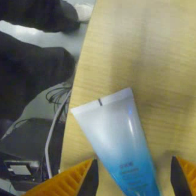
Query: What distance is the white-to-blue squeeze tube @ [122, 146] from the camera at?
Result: approximately 5.5in
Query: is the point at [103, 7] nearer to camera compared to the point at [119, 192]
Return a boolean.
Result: true
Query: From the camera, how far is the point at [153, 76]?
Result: approximately 5.9in
